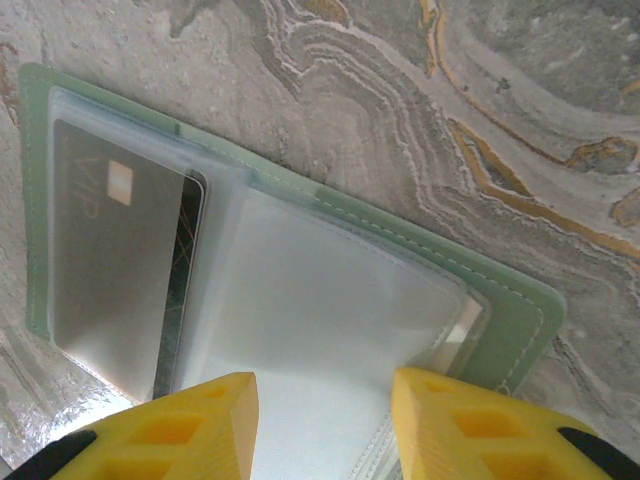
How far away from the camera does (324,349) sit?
0.100 metres

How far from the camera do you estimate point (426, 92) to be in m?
0.080

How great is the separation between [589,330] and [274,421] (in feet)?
0.277

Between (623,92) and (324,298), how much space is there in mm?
72

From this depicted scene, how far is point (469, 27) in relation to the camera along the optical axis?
0.243 ft

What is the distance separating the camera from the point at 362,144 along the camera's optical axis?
0.290 feet

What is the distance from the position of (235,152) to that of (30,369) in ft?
0.528

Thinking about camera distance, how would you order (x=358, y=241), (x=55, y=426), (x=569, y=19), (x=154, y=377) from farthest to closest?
(x=55, y=426), (x=154, y=377), (x=358, y=241), (x=569, y=19)

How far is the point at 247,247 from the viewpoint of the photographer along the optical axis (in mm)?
103

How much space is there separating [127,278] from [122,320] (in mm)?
17

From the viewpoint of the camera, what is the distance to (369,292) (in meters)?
0.092

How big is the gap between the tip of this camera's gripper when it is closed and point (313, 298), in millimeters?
22

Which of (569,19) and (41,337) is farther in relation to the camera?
(41,337)

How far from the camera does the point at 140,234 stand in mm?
115

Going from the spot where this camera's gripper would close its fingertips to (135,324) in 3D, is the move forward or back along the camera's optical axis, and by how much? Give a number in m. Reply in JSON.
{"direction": "forward", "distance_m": 0.034}

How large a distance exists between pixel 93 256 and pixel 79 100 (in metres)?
0.049

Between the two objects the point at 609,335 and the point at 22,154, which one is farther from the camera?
the point at 22,154

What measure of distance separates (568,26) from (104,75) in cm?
12.0

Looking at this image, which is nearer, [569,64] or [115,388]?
[569,64]

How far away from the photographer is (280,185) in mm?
100

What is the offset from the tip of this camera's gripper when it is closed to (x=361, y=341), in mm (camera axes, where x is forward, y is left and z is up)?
(2, -9, 11)

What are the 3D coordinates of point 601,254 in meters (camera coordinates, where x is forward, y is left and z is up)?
(0.074, -0.054, -0.003)

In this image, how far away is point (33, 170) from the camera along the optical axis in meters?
0.136

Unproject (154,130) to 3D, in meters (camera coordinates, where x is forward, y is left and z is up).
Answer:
(0.110, 0.047, 0.031)

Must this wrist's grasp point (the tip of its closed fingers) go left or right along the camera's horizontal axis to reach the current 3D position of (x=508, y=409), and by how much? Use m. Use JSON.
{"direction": "right", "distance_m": 0.033}

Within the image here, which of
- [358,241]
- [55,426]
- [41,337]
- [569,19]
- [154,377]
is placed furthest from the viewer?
[55,426]

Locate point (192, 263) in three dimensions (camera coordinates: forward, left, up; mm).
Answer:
(110, 36, -7)
